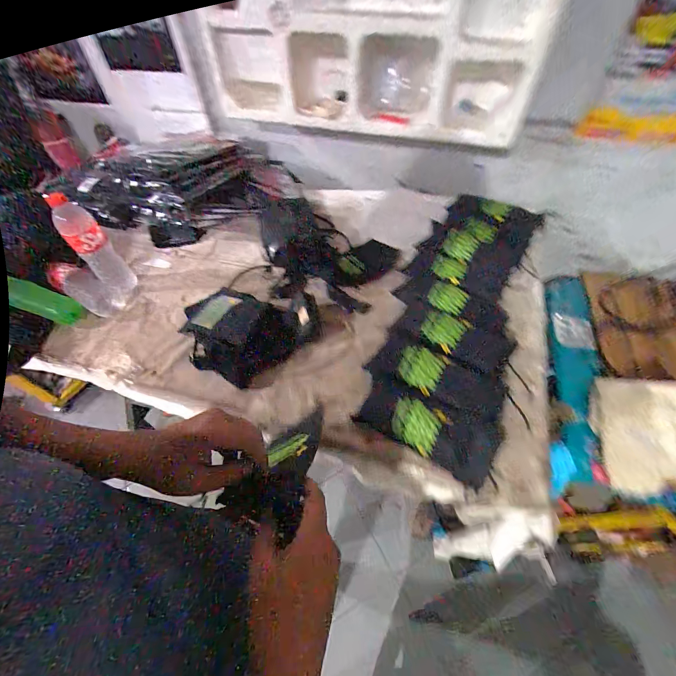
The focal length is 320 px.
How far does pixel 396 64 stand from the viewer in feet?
2.461

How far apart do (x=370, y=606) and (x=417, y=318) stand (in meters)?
1.113

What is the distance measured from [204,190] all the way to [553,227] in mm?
894

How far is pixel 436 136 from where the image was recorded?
0.783m

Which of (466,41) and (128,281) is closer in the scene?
(466,41)

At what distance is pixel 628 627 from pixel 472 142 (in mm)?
1574

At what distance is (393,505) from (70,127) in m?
1.612

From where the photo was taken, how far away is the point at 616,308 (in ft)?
2.780

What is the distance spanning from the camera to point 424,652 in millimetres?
1041

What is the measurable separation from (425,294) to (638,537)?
0.906 meters

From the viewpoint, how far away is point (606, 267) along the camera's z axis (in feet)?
2.941

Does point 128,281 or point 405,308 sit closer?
point 405,308

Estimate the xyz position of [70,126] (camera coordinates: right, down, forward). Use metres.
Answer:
(-0.768, -0.608, 0.922)

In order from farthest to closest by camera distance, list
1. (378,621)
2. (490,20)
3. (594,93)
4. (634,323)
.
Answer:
(378,621)
(634,323)
(594,93)
(490,20)

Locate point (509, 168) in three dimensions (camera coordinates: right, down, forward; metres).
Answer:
(0.454, -0.449, 0.852)

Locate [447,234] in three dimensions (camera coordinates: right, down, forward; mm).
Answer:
(232, -220, 683)

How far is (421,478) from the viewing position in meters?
0.470

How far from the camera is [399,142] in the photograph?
0.805m

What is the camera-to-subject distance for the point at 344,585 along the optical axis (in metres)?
1.186

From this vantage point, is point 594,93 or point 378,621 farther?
point 378,621

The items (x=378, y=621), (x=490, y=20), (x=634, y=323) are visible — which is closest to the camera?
(x=490, y=20)

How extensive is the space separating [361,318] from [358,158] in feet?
1.810

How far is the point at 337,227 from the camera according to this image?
0.895 metres
